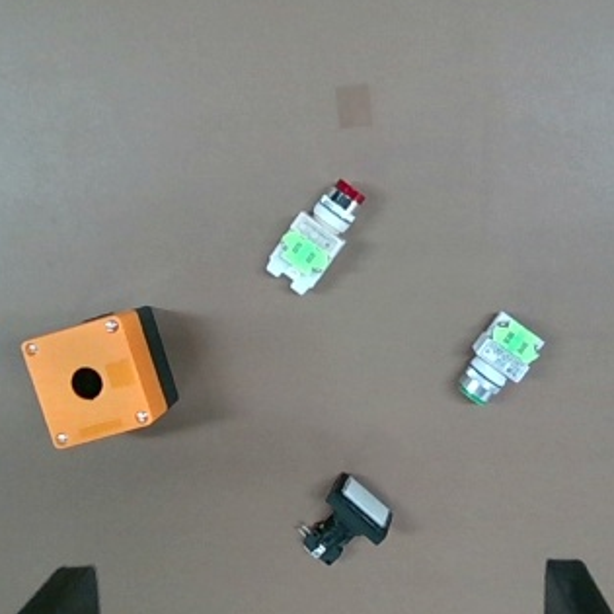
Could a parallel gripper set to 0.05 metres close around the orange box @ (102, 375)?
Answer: no
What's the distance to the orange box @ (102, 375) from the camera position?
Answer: 19.3 inches
